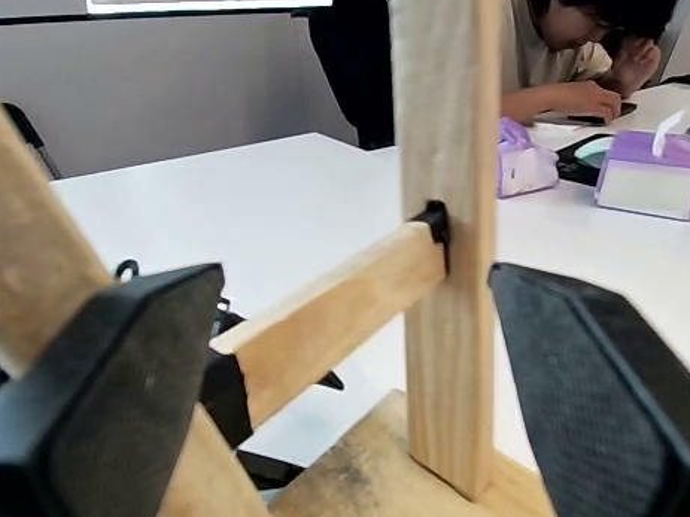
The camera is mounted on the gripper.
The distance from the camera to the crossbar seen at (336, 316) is 14 cm.
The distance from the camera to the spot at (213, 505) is 11 cm.
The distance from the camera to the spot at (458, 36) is 14 cm.
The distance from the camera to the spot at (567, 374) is 7 cm.
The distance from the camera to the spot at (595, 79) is 107 cm.
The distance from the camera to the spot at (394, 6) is 15 cm.
